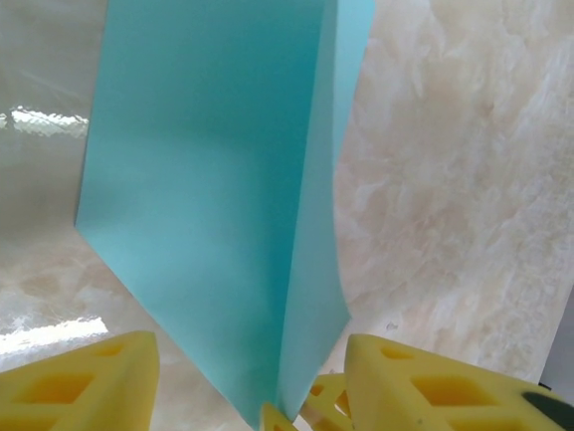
Operator: what sideways move puts the gripper in line with the teal paper near [214, 139], in millimetres? Positive means left.
Robot: 13
Operator: From the tips of the fingers, how far forward along the approach axis is the teal paper near [214, 139], in millimetres?
Robot: 64
